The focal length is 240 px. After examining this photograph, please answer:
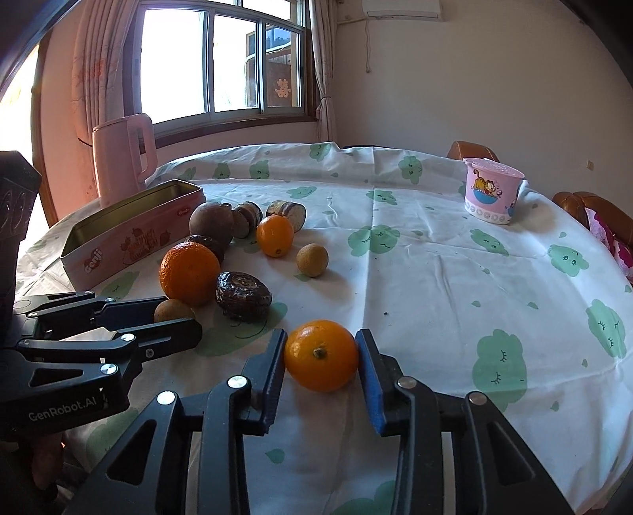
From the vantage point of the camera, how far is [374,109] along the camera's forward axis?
2.04 metres

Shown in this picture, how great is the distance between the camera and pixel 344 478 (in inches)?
2.97

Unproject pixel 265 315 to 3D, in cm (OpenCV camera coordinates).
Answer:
(-3.6, 2.8, 15.8)

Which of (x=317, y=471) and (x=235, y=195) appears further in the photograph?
(x=235, y=195)

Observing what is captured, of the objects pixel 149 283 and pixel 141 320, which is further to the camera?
pixel 149 283

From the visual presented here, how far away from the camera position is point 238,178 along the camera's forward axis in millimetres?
451

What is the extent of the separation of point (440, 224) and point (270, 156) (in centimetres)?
34.9

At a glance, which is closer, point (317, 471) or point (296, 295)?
point (317, 471)

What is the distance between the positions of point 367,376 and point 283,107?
2301 mm

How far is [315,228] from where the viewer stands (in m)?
0.26

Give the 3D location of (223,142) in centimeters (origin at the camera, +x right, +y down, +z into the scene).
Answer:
(-64.1, -87.1, 136.5)

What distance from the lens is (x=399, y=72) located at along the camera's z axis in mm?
1684

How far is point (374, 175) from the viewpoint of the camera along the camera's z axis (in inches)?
15.53

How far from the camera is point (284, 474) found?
0.08m

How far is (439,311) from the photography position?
0.16m

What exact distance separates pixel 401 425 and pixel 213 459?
0.06 meters

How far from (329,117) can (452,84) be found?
4.215 ft

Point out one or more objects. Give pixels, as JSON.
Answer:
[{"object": "pink kettle", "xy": [123, 159]}]
